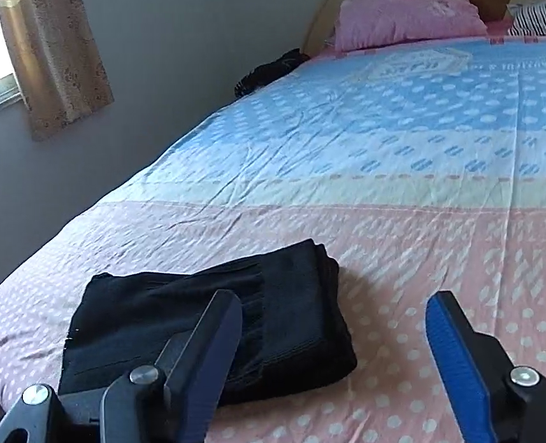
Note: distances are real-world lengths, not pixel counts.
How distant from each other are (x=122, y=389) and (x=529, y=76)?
95.3 cm

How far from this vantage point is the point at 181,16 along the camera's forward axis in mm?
1839

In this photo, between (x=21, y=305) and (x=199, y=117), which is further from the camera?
(x=199, y=117)

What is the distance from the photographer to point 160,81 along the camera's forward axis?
1.778 metres

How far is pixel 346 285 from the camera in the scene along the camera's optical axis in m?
0.367

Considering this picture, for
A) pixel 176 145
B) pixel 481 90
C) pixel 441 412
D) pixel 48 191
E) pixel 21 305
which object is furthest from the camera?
pixel 48 191

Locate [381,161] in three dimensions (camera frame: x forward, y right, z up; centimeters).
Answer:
(54.3, 15.5, 8.5)

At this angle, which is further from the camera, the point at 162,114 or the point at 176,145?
the point at 162,114

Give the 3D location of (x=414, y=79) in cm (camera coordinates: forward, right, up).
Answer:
(87.7, 34.4, 35.3)

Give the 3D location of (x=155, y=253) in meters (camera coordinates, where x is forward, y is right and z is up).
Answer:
(0.533, -0.165, -0.045)

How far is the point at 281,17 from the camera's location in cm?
195.7

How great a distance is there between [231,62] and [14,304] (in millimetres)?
2009

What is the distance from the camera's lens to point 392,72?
98.6 cm

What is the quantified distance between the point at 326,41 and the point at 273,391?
1.914m

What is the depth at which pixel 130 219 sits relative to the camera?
2.127 feet

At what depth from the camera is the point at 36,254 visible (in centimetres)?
67.1

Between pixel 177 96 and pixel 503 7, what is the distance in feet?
5.335

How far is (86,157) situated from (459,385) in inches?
65.58

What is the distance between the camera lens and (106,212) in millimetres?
722

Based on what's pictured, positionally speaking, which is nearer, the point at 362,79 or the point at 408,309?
the point at 408,309

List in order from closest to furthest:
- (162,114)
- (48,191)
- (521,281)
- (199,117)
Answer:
(521,281), (48,191), (162,114), (199,117)

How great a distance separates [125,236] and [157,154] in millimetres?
1292

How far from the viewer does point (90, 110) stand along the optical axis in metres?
1.403
